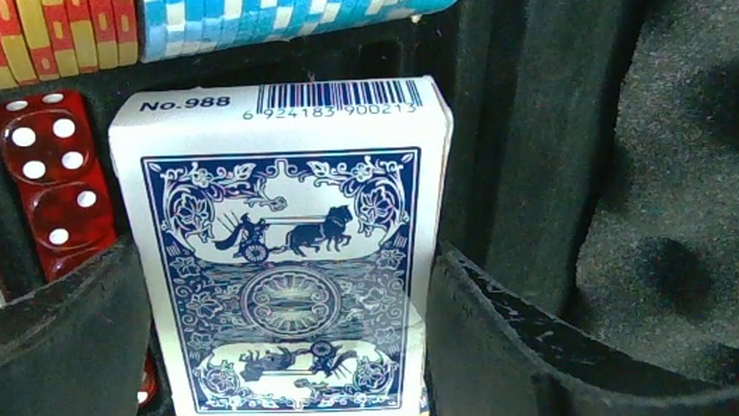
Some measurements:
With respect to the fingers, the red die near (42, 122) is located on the left.
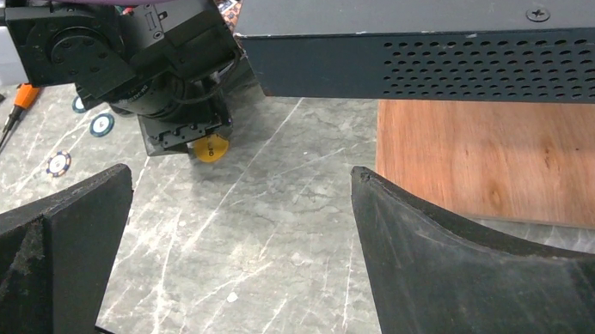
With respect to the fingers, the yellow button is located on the left.
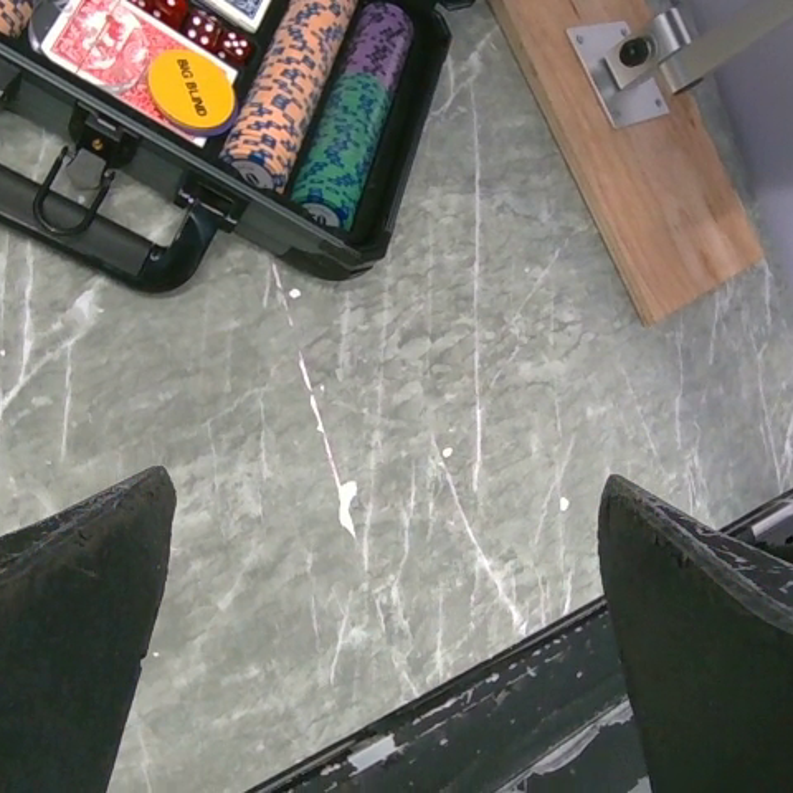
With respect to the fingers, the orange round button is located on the left.
